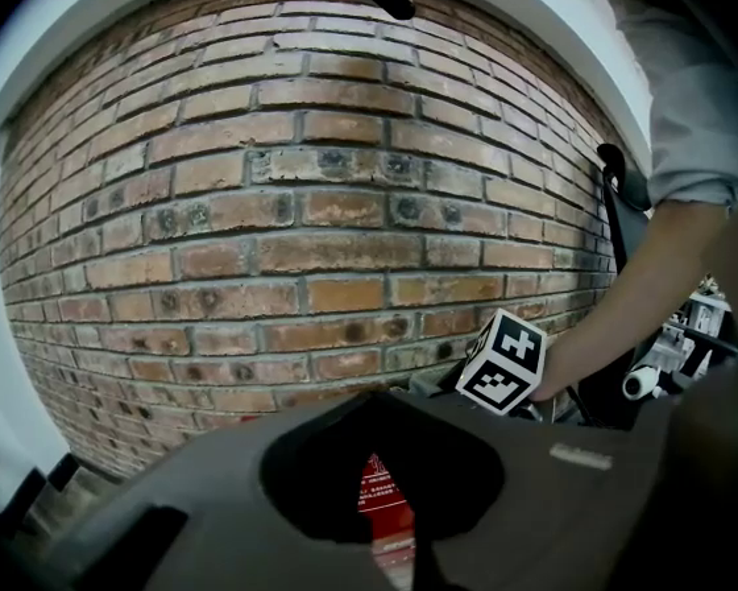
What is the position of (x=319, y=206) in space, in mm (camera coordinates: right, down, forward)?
(-65, -118, 246)

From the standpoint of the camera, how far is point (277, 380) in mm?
289

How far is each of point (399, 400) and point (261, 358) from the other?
0.847 feet

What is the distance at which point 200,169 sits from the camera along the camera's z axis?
0.195 metres

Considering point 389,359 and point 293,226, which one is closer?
point 293,226

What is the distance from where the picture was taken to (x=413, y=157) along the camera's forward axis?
0.257m

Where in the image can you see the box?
(382, 497)

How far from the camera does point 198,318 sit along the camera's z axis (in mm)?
239

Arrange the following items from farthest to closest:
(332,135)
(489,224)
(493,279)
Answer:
(493,279) > (489,224) > (332,135)

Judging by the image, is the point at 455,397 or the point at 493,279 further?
the point at 493,279

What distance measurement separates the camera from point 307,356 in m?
0.292

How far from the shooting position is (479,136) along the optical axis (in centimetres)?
26.8

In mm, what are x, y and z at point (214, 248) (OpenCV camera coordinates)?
(-210, -64, 225)

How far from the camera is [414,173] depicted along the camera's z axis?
0.862ft

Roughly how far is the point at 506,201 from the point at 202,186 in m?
0.493

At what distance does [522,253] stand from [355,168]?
13.96 inches

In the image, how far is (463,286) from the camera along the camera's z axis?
0.323 meters

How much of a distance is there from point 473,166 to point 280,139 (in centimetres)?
30.2
